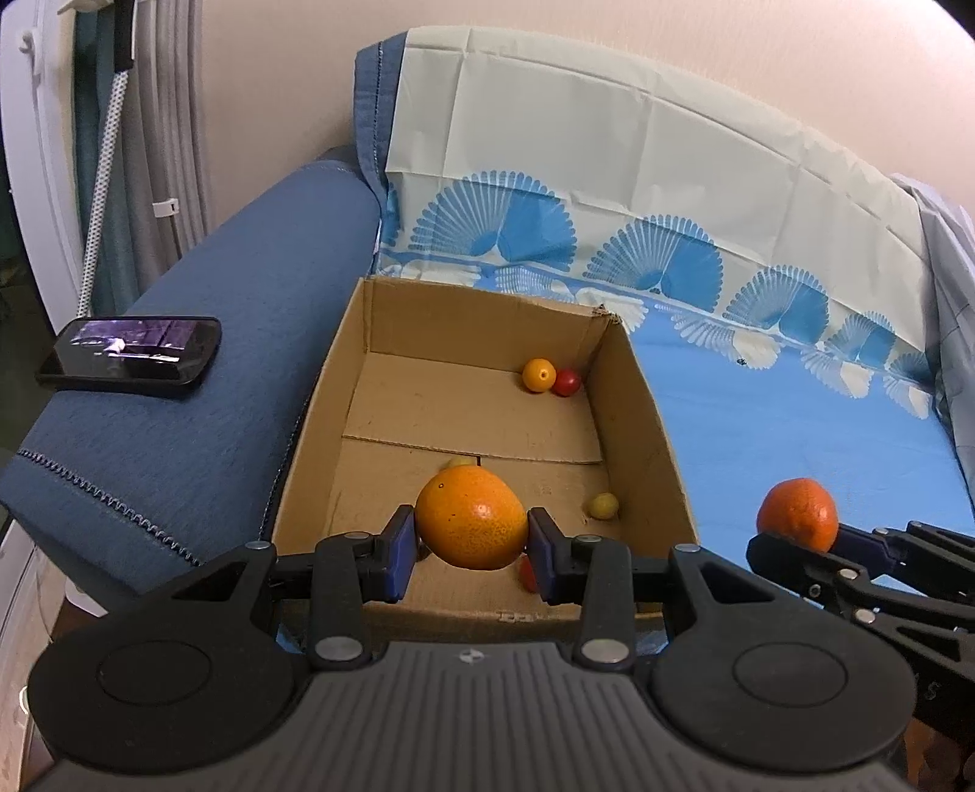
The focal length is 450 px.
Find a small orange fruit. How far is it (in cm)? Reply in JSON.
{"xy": [797, 510], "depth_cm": 14.3}
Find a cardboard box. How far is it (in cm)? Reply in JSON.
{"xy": [418, 386], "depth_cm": 49.8}
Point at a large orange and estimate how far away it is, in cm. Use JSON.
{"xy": [472, 521], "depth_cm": 13.3}
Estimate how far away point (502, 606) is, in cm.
33.8
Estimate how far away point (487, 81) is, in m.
0.572
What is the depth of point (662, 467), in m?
0.353
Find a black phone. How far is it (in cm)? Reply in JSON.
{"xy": [150, 356], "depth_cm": 26.7}
